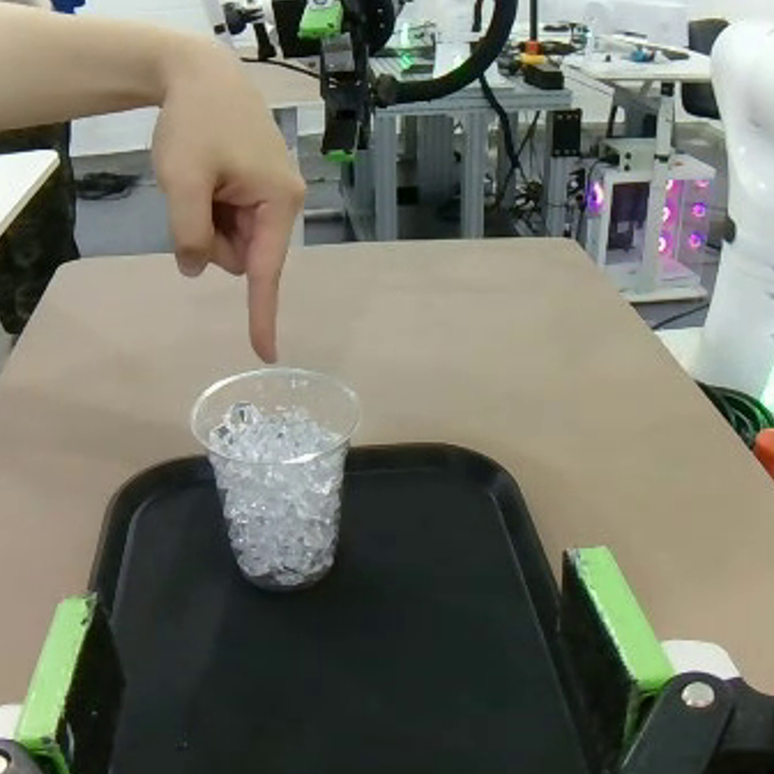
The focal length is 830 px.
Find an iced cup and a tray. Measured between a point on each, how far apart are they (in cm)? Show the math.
Iced cup: pixel (272, 429), depth: about 45.2 cm
Tray: pixel (376, 712), depth: about 39.3 cm
Offset across the image: about 15.0 cm
Depth offset = 45.2 - 39.3 = 5.9 cm
Total distance = sqrt(offset across the image^2 + depth offset^2) = sqrt(15.0^2 + 5.9^2) = 16.1 cm
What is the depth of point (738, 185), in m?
0.767
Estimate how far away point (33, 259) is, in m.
2.218
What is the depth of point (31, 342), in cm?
74.0
